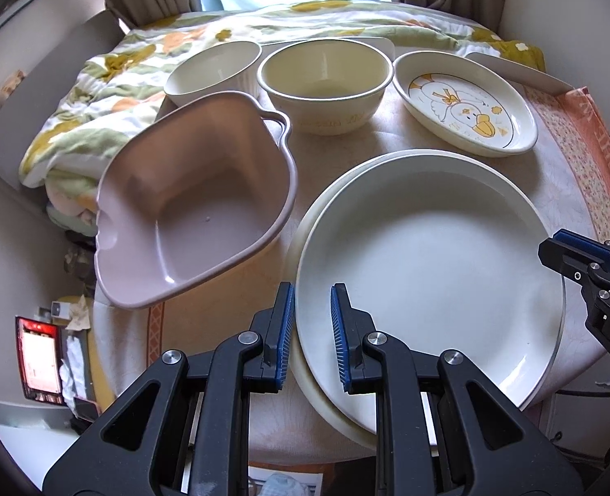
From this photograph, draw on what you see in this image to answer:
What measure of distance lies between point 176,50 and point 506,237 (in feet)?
3.741

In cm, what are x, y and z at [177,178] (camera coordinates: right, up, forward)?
(-12.0, 6.2, 20.8)

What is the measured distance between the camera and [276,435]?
0.141 metres

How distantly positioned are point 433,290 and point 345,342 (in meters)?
0.096

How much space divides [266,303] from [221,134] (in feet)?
0.467

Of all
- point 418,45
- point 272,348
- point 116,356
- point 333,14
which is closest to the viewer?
point 272,348

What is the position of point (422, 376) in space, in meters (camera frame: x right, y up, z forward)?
(0.037, -0.041, 0.067)

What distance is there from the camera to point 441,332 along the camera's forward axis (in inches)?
5.53

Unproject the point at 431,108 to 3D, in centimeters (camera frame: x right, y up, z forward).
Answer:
(13.9, 15.1, 22.1)

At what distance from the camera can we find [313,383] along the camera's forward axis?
4.18 inches

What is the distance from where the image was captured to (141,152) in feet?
0.573

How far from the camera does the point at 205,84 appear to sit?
250 millimetres

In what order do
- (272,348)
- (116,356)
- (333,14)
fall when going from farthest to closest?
(333,14), (116,356), (272,348)

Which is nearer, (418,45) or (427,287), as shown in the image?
(427,287)

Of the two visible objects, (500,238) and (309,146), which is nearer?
(500,238)

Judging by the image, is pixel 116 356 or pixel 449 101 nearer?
pixel 116 356

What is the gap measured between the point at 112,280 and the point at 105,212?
0.062 meters

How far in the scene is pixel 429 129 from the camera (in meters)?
0.198

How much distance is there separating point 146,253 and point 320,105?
18.8 cm

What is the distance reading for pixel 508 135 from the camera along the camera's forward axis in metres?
0.192

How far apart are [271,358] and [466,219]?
0.157m

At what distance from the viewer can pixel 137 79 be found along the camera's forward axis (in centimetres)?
59.5

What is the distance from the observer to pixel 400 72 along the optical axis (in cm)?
21.4
